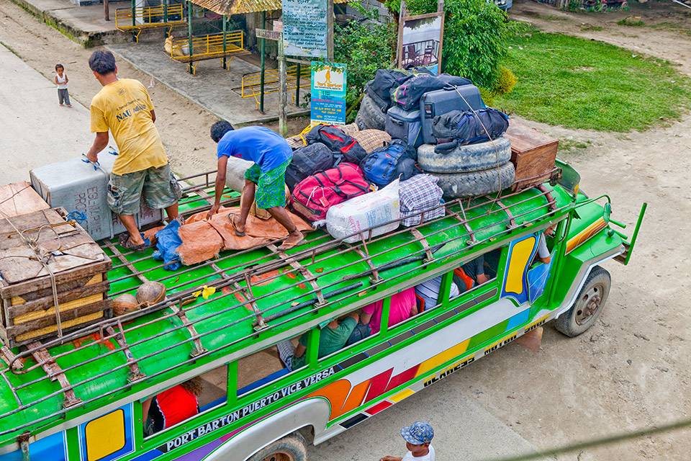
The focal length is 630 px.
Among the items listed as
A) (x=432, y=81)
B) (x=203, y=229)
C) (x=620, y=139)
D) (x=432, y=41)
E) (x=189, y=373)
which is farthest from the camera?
(x=620, y=139)

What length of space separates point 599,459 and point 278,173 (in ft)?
13.1

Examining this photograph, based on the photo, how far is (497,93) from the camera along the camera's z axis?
13.2 m

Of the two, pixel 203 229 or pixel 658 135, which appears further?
pixel 658 135

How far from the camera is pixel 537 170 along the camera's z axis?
20.5ft

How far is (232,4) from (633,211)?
29.0 ft

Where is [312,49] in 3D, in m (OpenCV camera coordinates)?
(-0.58, -3.15, 11.02)

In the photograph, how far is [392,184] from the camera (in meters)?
5.44

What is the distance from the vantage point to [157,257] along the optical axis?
4824mm

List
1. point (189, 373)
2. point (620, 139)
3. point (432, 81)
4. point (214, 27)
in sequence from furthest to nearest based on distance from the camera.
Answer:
point (214, 27), point (620, 139), point (432, 81), point (189, 373)

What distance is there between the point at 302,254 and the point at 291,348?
29.0 inches

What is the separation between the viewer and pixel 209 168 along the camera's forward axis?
1107cm

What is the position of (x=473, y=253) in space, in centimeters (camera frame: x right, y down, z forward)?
(112, 20, 554)

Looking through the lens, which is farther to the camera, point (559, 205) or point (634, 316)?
point (634, 316)

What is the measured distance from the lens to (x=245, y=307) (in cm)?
441

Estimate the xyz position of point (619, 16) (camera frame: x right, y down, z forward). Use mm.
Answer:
(10551, -8222, 24422)

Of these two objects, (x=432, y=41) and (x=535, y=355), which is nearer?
(x=535, y=355)

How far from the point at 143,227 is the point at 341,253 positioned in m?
1.70

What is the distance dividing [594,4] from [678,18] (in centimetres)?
313

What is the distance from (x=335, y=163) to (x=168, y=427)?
8.87 feet

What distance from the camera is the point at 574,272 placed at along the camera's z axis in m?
6.73

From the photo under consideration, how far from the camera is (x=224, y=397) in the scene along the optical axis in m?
4.56

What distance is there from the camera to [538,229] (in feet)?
19.7
